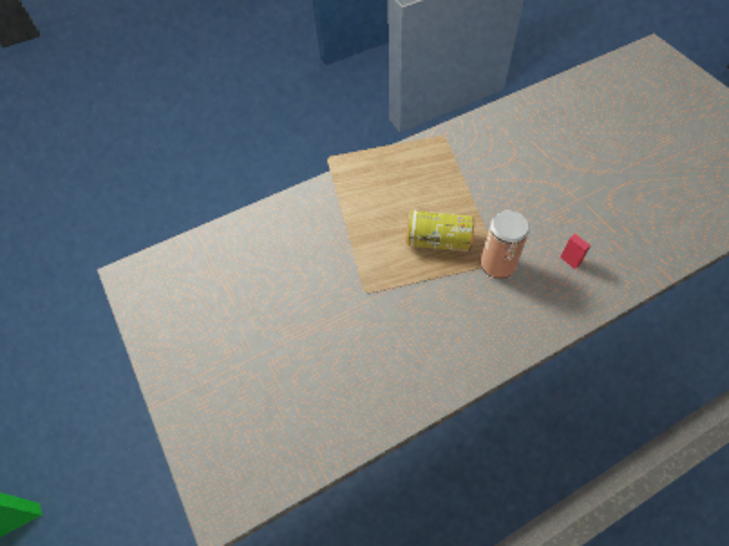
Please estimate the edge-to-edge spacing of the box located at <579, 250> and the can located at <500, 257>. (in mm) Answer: 88
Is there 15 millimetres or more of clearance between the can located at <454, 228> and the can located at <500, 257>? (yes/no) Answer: yes
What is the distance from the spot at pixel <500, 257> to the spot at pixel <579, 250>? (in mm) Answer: 153
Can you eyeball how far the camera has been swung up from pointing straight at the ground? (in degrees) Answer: 33
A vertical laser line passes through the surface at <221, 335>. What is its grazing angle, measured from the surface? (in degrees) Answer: 90
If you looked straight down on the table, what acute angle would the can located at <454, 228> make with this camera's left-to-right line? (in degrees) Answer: 8
